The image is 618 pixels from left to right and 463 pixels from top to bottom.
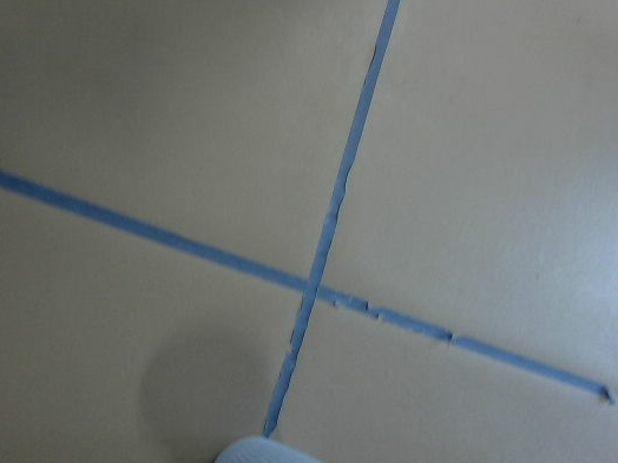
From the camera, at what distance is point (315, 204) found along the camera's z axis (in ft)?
1.250

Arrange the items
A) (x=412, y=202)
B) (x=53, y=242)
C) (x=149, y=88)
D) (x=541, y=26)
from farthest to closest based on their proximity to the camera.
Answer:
1. (x=541, y=26)
2. (x=412, y=202)
3. (x=149, y=88)
4. (x=53, y=242)

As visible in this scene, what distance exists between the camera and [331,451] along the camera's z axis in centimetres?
37.6

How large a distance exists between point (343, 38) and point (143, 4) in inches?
5.45

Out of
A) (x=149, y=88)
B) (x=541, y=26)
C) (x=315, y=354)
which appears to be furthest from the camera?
(x=541, y=26)

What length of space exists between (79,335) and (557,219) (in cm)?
37.5

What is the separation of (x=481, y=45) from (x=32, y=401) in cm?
40.5

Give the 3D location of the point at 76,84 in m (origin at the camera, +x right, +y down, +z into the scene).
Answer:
(-0.139, -0.088, 0.330)

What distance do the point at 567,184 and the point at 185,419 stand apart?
0.357 m

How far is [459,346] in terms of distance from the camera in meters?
0.417

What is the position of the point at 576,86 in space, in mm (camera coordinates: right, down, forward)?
(233, -126, 473)

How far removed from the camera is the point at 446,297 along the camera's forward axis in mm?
415

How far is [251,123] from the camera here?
367 mm

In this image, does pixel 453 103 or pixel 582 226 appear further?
pixel 582 226

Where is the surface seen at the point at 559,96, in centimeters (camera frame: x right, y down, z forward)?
(21.4, -11.6, 46.5)

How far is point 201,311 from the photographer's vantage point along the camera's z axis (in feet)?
1.146

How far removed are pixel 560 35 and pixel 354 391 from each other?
34.7 centimetres

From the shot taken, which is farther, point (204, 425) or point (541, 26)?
point (541, 26)

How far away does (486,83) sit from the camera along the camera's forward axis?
17.25 inches

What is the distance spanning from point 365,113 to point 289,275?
13.0 centimetres

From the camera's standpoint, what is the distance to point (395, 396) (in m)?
0.395

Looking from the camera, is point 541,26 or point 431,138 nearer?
point 431,138

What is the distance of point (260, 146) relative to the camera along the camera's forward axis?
369mm
